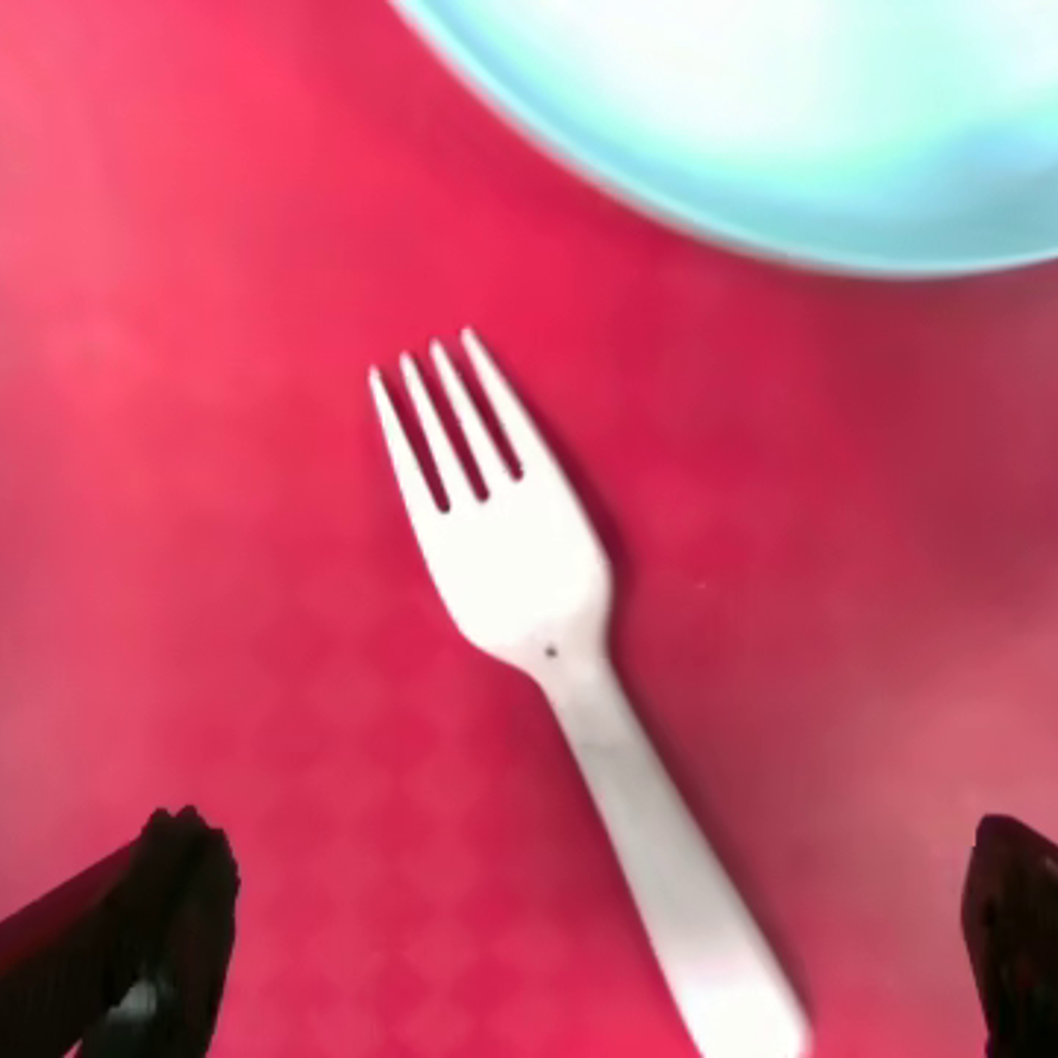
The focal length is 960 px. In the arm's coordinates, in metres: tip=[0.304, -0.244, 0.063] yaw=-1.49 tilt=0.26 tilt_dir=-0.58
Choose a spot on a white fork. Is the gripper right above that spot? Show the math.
White fork: pixel (527, 574)
Spot straight below the gripper: (529, 632)
Offset right in the picture ≈ 0.000 m
Offset up in the picture ≈ 0.010 m
Picture right, in the arm's axes = (cos(yaw), sin(yaw)) = (cos(-1.49), sin(-1.49)) = (0.081, -0.997)
Picture up, in the arm's axes = (-sin(yaw), cos(yaw)) = (0.997, 0.081)
Move = offset right × picture right + offset up × picture up = 0.000 × (0.081, -0.997) + 0.010 × (0.997, 0.081) = (0.010, 0.001) m
Goal = tip + move = (0.304, -0.244) + (0.010, 0.001) = (0.314, -0.243) m
Distance to move = √(0.010² + 0.001²) = 0.010 m
Lined up (within 0.02 m)? 0.010 < 0.02, so yes
